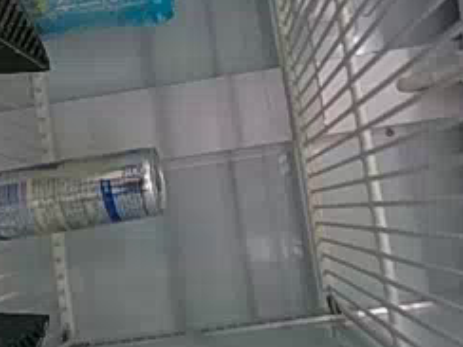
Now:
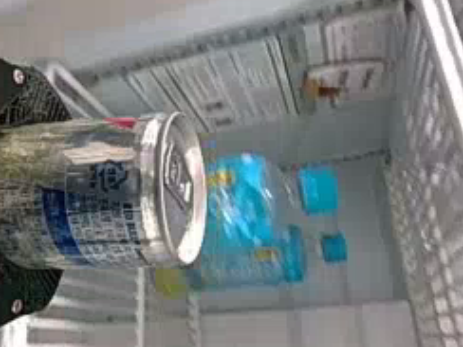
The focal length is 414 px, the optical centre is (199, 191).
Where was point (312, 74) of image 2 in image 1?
out of view
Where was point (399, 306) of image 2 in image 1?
[270, 71]
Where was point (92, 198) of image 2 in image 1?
moved
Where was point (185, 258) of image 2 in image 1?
moved
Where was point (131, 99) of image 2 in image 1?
out of view
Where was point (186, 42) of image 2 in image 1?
out of view
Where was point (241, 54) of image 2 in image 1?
out of view
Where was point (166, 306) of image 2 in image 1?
[0, 87]
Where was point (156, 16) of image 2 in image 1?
out of view
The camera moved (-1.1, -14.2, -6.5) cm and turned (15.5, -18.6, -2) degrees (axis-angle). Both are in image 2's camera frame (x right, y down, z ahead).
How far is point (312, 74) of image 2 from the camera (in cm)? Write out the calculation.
Match in image 1: out of view, so can't triangulate
Depth by eye: about 37.9 cm
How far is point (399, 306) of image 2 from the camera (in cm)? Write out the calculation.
Match in image 1: (270, 71)
Lens distortion: small
Without the rotation = (270, 71) rotated by (-15.5, 18.6, 2) degrees = (419, 185)
Parallax in y = 185 - 306 = -121 px
Pixels from centre = 185 - 191 = -6 px
Depth = (focal length * move down - pixels from centre * move ahead) / parallax = (414 * (-14.2) - (-6) * (-6.5)) / (-121) = (-5878.8 - 39) / (-121) = -5917.8 / (-121) = 48.9 cm
